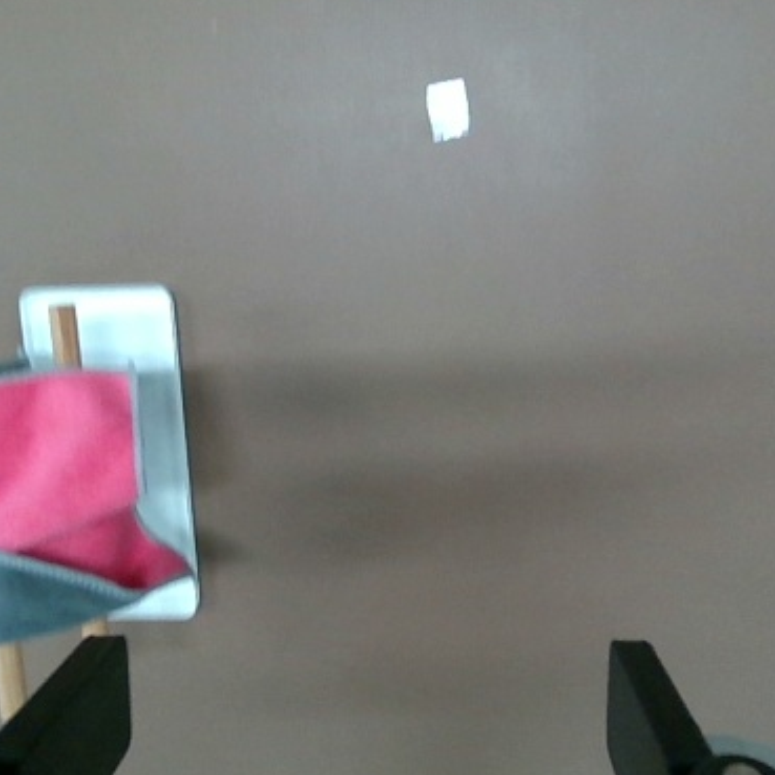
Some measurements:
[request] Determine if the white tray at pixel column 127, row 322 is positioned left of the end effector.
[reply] Yes
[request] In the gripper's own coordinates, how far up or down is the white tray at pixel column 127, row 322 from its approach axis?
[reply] Up: 4.5 centimetres
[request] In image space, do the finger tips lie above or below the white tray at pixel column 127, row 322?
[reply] Below
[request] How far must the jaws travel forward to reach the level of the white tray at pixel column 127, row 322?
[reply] 39.7 centimetres
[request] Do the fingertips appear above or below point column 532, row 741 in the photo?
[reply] Above
